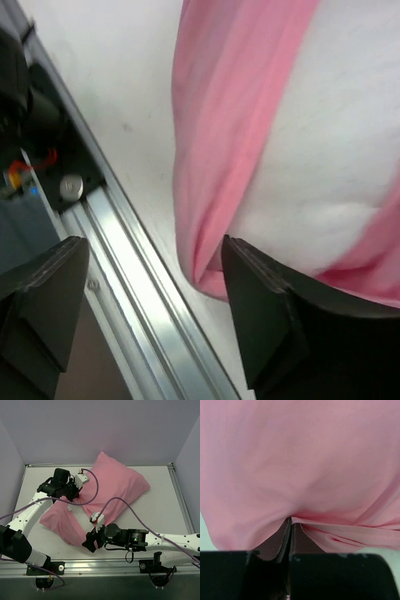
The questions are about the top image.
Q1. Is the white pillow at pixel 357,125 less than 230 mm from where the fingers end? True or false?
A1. True.

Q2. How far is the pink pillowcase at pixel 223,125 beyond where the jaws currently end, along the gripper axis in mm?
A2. 71

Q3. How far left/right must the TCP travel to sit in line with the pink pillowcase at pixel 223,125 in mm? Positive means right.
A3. 43

